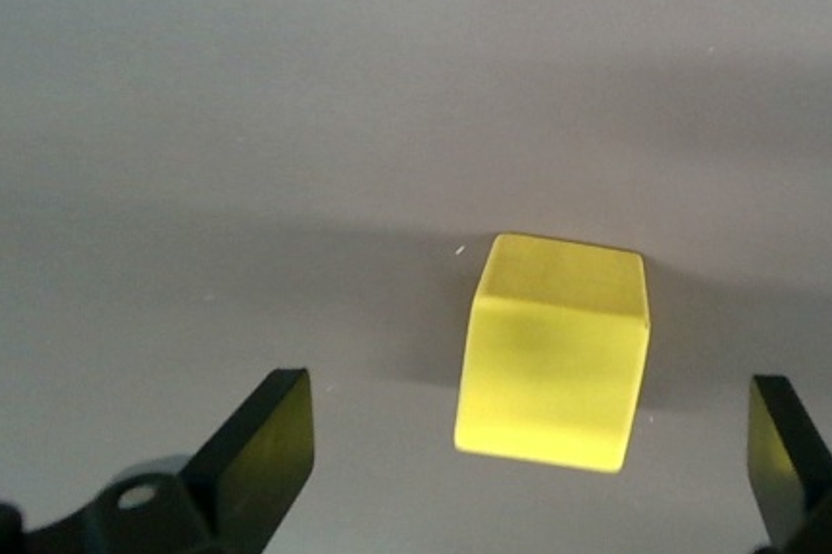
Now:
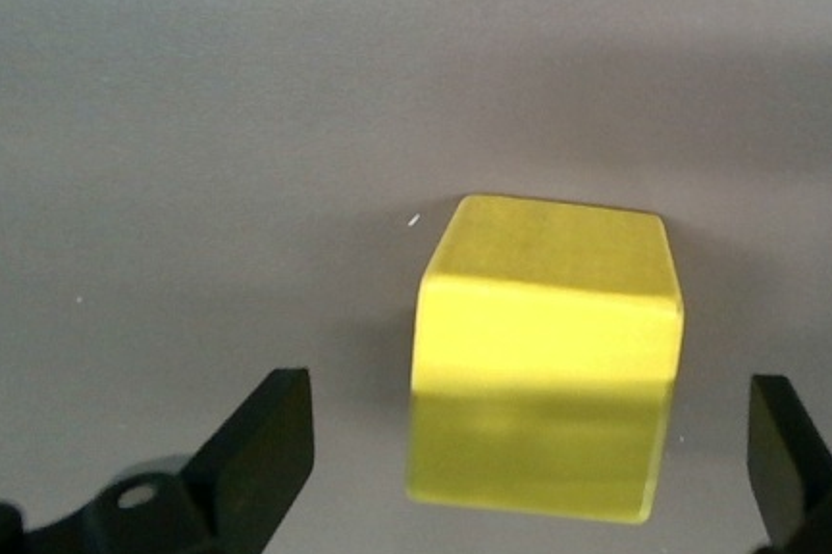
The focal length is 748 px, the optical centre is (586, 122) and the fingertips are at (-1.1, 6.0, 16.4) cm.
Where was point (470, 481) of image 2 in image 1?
[498, 438]
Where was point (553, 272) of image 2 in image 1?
[563, 296]
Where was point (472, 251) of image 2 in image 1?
[507, 279]
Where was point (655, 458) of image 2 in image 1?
[627, 428]
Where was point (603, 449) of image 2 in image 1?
[590, 419]
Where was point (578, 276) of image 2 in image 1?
[579, 299]
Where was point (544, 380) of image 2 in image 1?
[552, 371]
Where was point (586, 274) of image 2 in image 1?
[585, 298]
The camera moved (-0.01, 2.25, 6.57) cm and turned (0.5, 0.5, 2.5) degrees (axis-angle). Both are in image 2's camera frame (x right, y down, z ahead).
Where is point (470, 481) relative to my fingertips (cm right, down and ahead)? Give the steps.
In image 1: (498, 438)
Lens distortion: small
Without the rotation = (498, 438) rotated by (-0.5, -0.5, -2.5) degrees = (505, 450)
Disparity in x = 505 - 470 = 35 px
Pixels from centre = 505 - 586 = -81 px
Depth = (focal length * move right - pixels from centre * move ahead) / disparity = (748 * (-0.01) - (-81) * 6.57) / 35 = (-7.48 - (-532.17)) / 35 = 524.69 / 35 = 15.0 cm
Right of the camera = (x - centre x) * depth / focal length = (470 - 586) * 15.0 / 748 = -2.3 cm
Down from the camera = (y - centre y) * depth / focal length = (481 - 122) * 15.0 / 748 = 7.2 cm
Offset = (right, down, depth) - fingertips = (-2.3, 7.2, 15.0) - (-1.1, 6.0, 16.4) = (-1.2, 1.2, -1.4) cm
Between the fingers? maybe
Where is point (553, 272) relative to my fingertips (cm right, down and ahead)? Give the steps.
In image 1: (563, 296)
Lens distortion: small
Without the rotation = (563, 296) rotated by (-0.5, -0.5, -2.5) degrees = (564, 304)
Disparity in y = 304 - 272 = 32 px
Pixels from centre = 304 - 122 = 182 px
Depth = (focal length * move down - pixels from centre * move ahead) / disparity = (748 * 2.25 - 182 * 6.57) / 32 = (1683 - 1195.74) / 32 = 487.26 / 32 = 15.2 cm
Right of the camera = (x - centre x) * depth / focal length = (553 - 586) * 15.2 / 748 = -0.7 cm
Down from the camera = (y - centre y) * depth / focal length = (272 - 122) * 15.2 / 748 = 3.0 cm
Offset = (right, down, depth) - fingertips = (-0.7, 3.0, 15.2) - (-1.1, 6.0, 16.4) = (0.4, -3.0, -1.2) cm
Between the fingers? no
